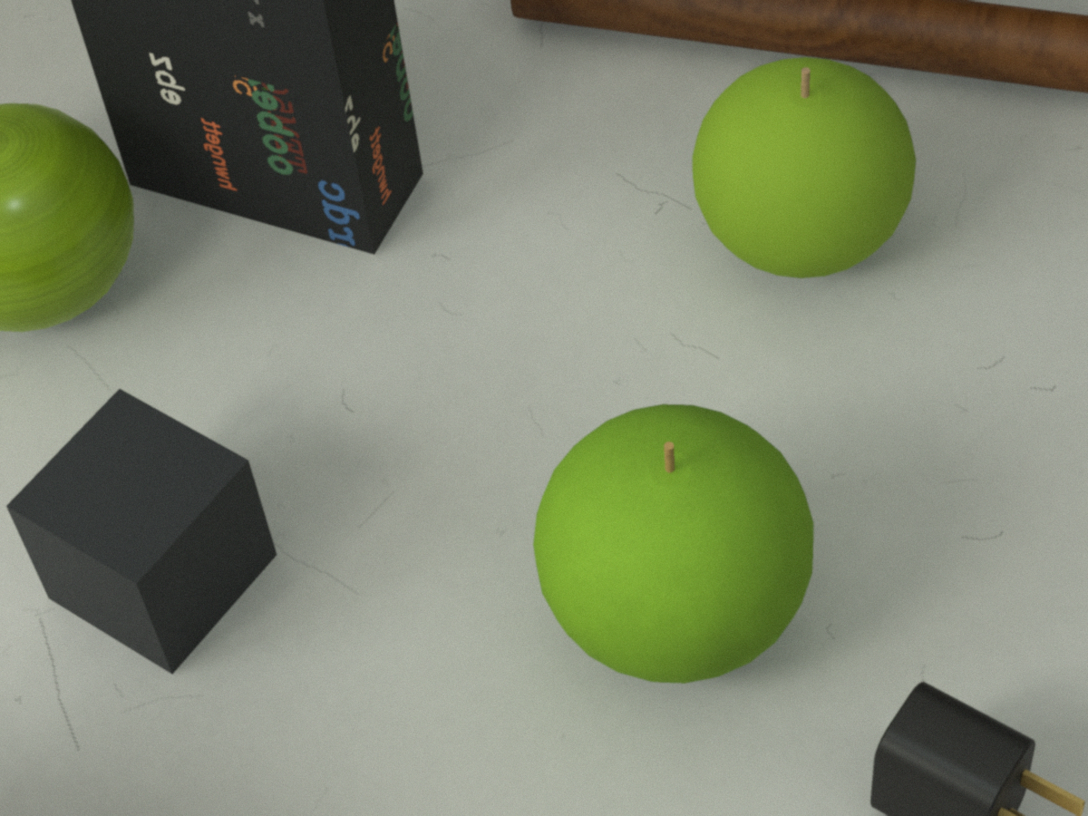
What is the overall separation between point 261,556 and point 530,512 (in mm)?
79

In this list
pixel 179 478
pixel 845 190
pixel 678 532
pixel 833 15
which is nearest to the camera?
pixel 678 532

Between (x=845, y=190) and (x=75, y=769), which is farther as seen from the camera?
(x=845, y=190)

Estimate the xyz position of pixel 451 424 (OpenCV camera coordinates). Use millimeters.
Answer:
(-28, 5, 690)

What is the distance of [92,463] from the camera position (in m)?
0.631

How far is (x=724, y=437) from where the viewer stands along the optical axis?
0.598 meters

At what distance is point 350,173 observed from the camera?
703mm

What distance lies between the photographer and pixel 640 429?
1.969 feet

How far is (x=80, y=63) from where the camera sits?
79.6 cm

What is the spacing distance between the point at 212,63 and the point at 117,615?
0.561ft

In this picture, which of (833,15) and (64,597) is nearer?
(64,597)

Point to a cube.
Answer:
(144, 529)

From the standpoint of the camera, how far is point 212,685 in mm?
641

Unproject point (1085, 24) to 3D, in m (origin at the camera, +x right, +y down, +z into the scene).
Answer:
(0.175, -0.124, 0.736)

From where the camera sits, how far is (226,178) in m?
0.732

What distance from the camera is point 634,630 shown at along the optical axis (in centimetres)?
58.7

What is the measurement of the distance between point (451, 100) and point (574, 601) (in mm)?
239

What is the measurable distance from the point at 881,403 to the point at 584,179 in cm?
13.1
